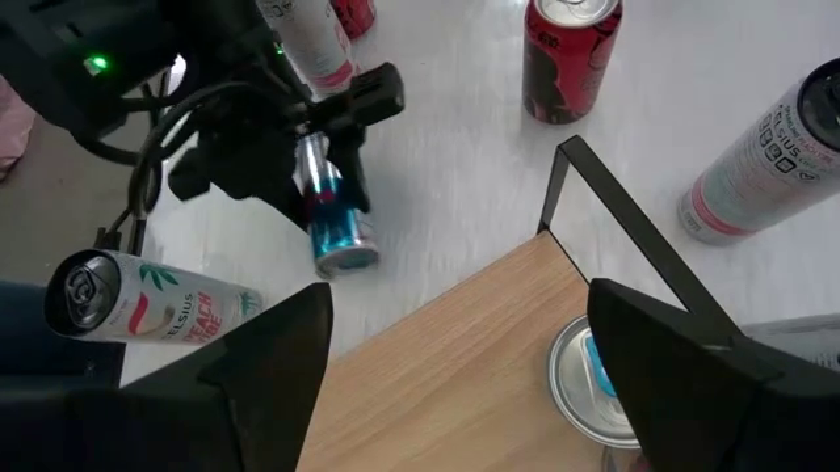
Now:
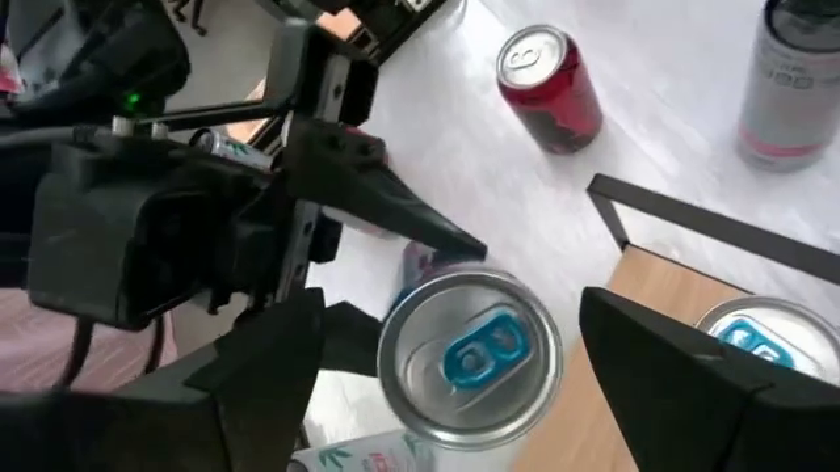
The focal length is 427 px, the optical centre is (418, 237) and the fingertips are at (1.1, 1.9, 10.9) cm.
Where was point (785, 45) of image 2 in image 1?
[801, 121]
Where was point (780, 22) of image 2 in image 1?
[808, 101]
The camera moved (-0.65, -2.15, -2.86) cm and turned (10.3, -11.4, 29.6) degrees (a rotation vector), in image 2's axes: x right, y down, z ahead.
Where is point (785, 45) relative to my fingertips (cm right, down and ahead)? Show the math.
In image 1: (801, 121)
Lens distortion: small
Corrected for the turn = (801, 121) rotated by (-10.3, 11.4, -29.6) degrees = (832, -32)
Disparity in y = -32 - 45 = -77 px
Pixels from centre = -32 - 237 = -269 px
Depth = (focal length * move down - pixels from centre * move ahead) / disparity = (427 * (-2.15) - (-269) * (-2.86)) / (-77) = (-918.05 - 769.34) / (-77) = -1687.39 / (-77) = 21.9 cm
Right of the camera ≈ 19.1 cm
Down from the camera ≈ -10.0 cm
From the fingertips = (right, down, depth) - fingertips = (19.1, -10.0, 21.9) - (1.1, 1.9, 10.9) = (18.0, -11.9, 11.0) cm
Between the fingers? no
